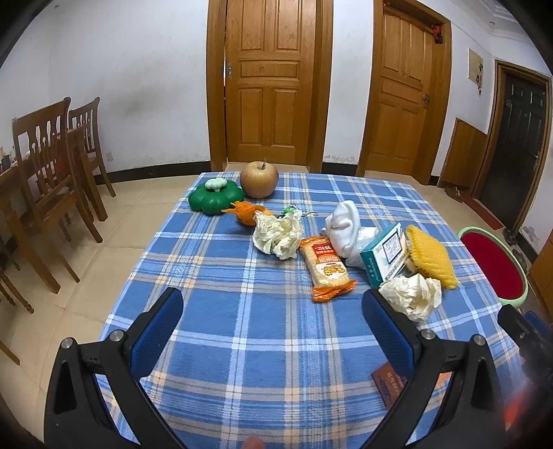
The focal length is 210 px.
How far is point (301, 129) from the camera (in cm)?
181.0
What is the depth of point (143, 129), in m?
1.503
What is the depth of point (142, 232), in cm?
118.1
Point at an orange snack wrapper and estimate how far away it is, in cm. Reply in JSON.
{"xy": [329, 275], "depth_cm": 21.6}
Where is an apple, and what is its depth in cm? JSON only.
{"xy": [258, 177], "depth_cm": 35.1}
